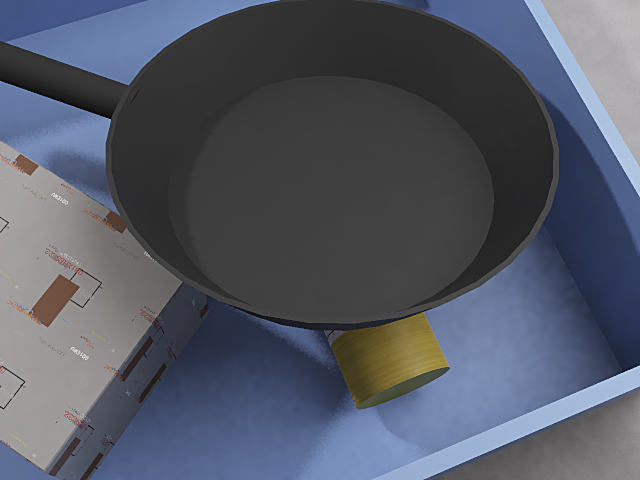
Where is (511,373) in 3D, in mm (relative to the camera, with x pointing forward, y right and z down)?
(529, 122, 85)

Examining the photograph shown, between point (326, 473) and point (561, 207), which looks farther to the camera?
point (561, 207)

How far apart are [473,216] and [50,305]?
9.16 inches

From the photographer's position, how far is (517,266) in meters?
0.556

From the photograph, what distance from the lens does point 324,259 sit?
1.457 ft

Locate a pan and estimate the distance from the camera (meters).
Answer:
[321,158], 0.490 meters

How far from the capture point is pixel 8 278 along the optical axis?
1.439 feet

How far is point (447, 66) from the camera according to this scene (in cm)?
50.8

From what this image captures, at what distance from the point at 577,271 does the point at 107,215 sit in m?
0.301

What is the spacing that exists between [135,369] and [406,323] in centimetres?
15.3

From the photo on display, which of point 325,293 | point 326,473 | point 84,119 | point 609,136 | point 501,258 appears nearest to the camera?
point 501,258

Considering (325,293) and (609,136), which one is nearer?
(325,293)

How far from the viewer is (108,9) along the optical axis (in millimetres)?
609

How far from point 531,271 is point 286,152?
18.7 cm

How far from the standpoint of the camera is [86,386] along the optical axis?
1.379 ft

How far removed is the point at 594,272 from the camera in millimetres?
525

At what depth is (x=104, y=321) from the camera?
43.3 centimetres

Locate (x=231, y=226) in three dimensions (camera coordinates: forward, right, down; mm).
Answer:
(458, -49, -7)
